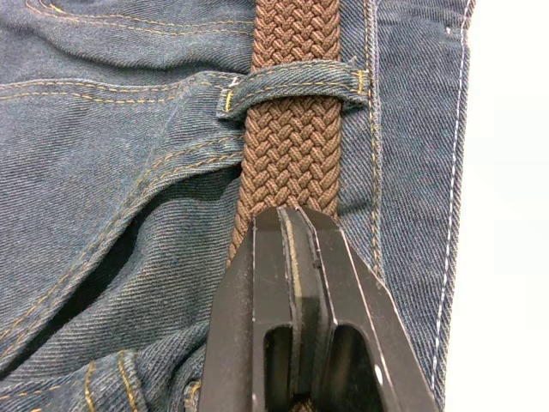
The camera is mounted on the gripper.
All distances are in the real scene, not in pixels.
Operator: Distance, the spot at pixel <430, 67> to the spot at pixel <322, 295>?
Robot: 10.4 cm
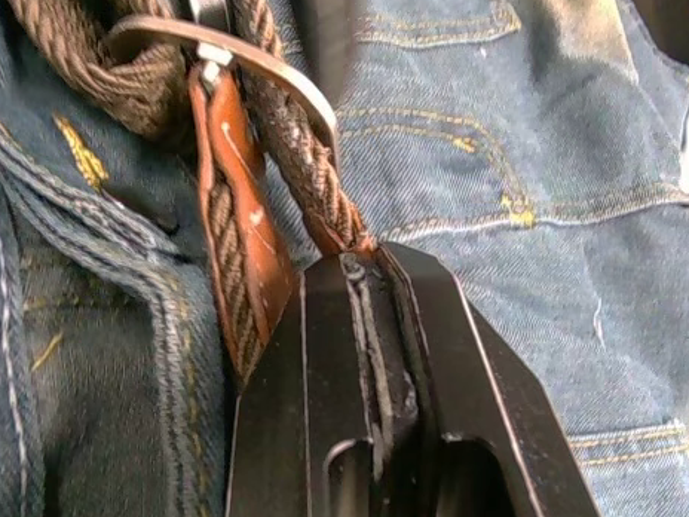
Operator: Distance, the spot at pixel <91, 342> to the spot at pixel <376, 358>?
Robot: 5.7 cm
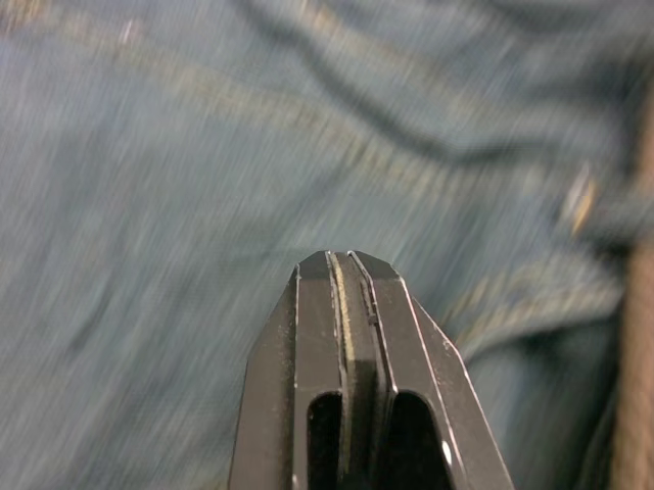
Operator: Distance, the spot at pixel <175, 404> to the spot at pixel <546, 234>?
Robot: 9.8 cm
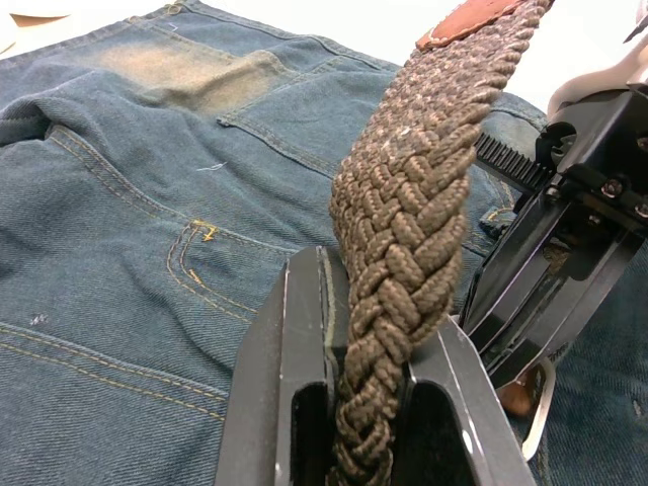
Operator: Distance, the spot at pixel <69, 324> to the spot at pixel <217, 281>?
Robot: 6.6 cm
